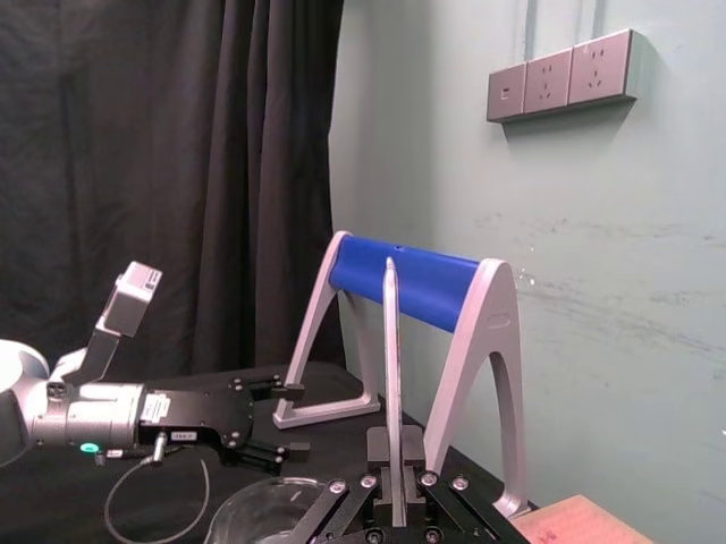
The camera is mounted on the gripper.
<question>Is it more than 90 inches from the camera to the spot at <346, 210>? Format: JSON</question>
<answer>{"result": false}</answer>
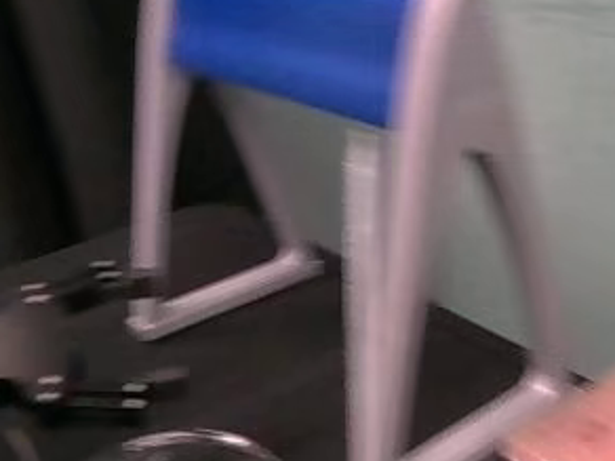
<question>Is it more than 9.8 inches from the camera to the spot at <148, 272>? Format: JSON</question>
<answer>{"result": true}</answer>
